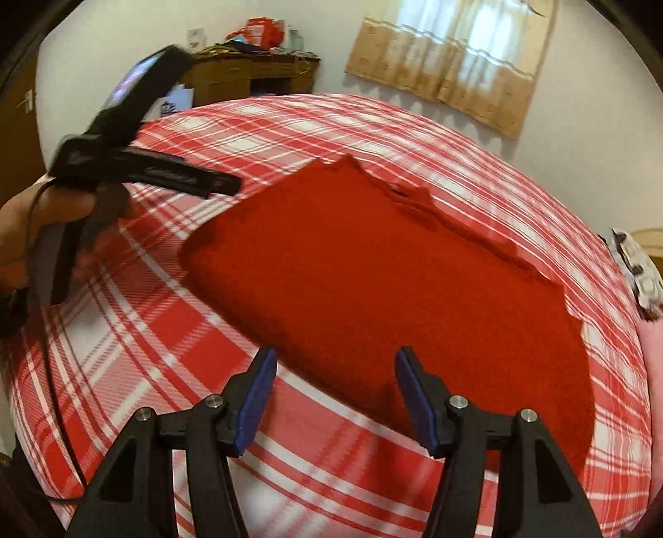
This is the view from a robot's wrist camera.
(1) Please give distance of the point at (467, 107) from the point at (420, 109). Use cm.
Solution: 39.1
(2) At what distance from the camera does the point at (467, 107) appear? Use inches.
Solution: 52.3
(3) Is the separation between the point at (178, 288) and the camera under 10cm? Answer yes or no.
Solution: no
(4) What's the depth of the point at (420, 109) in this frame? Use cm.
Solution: 157.4
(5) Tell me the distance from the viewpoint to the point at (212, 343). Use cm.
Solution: 13.8
